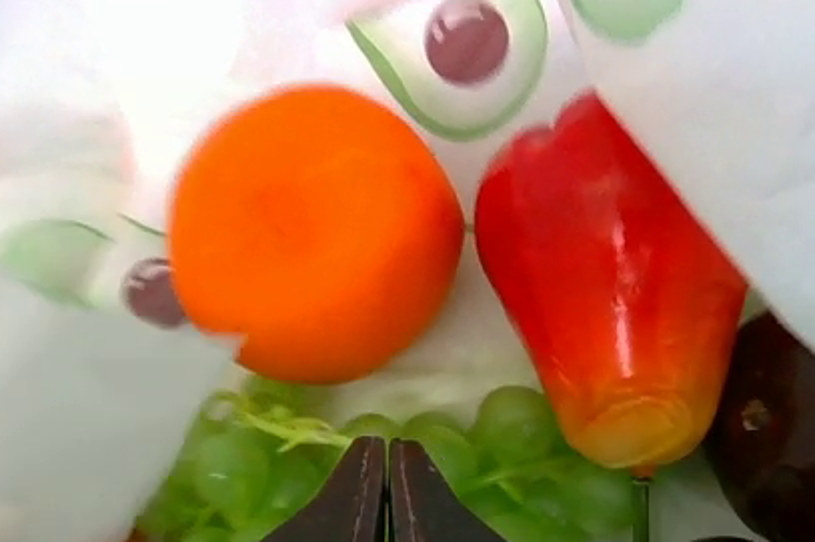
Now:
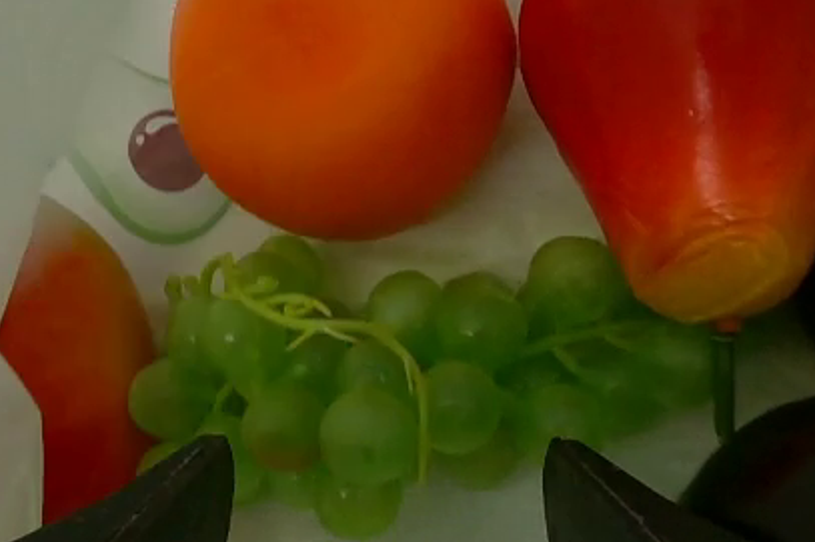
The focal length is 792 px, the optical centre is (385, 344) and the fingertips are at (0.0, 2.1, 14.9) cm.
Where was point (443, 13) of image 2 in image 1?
[399, 208]
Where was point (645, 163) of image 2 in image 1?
[575, 336]
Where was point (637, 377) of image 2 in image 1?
[571, 509]
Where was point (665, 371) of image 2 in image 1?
[594, 505]
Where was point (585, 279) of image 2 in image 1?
[526, 424]
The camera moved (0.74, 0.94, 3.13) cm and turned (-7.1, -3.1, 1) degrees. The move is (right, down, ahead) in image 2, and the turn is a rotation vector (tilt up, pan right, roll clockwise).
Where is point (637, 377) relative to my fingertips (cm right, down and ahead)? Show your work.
Same point in image 1: (571, 509)
Lens distortion: too large to triangulate
Depth ≈ 15.6 cm
Right of the camera = (x − centre x) × depth / focal length = (637 − 385) × 15.6 / 792 = 5.0 cm
Down from the camera = (y − centre y) × depth / focal length = (377 − 344) × 15.6 / 792 = 0.6 cm
Offset = (right, down, depth) − fingertips = (5.0, 0.6, 15.6) − (0.0, 2.1, 14.9) = (5.0, -1.5, 0.7) cm
Would the fingertips close on that exact spot? no
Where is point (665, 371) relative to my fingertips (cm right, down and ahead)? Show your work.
Same point in image 1: (594, 505)
Lens distortion: too large to triangulate
Depth ≈ 15.3 cm
Right of the camera = (x − centre x) × depth / focal length = (665 − 385) × 15.3 / 792 = 5.4 cm
Down from the camera = (y − centre y) × depth / focal length = (371 − 344) × 15.3 / 792 = 0.5 cm
Offset = (right, down, depth) − fingertips = (5.4, 0.5, 15.3) − (0.0, 2.1, 14.9) = (5.4, -1.6, 0.4) cm
Would the fingertips close on that exact spot? no
